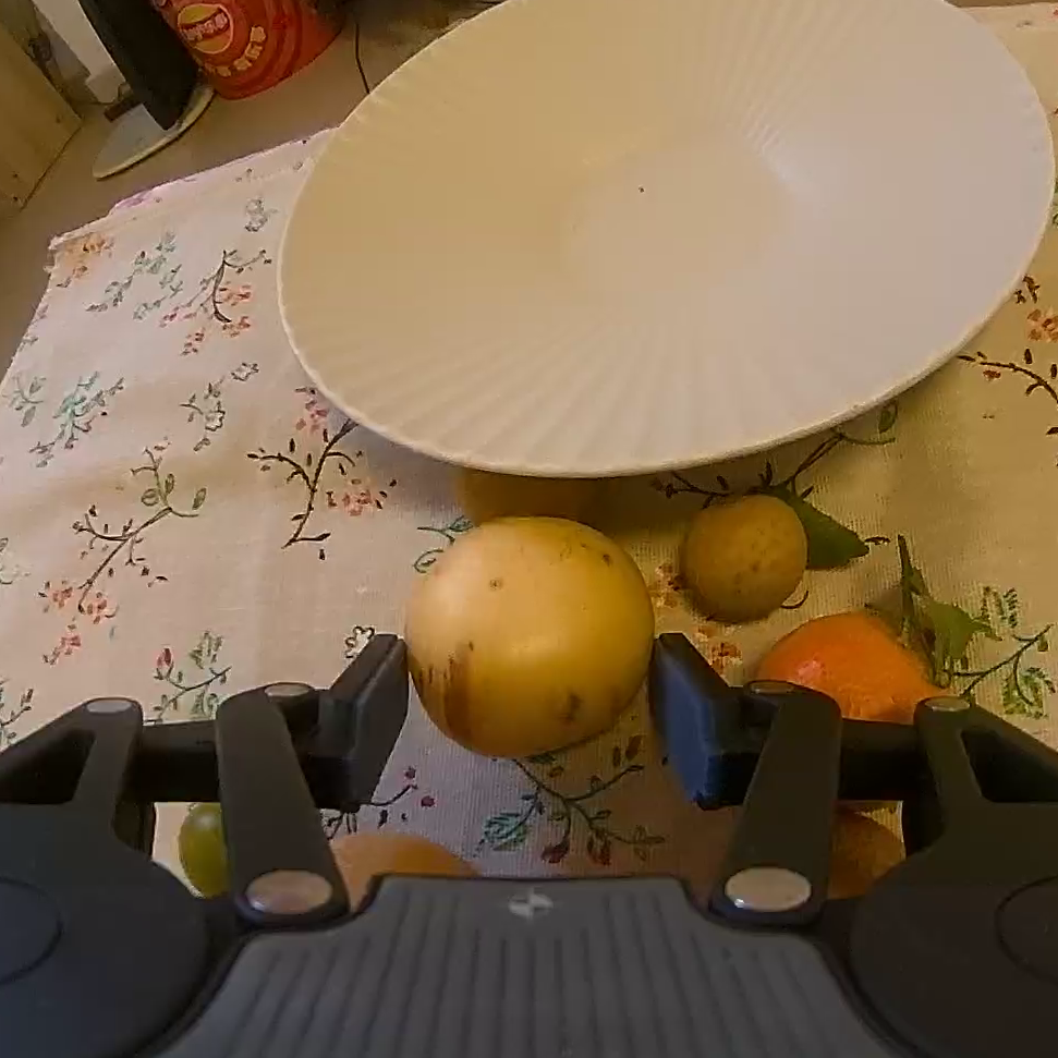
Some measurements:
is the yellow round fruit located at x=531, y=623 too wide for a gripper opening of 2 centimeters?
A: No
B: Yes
B

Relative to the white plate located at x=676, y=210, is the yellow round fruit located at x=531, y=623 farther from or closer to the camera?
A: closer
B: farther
A

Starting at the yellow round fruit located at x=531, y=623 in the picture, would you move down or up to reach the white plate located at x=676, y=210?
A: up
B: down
A

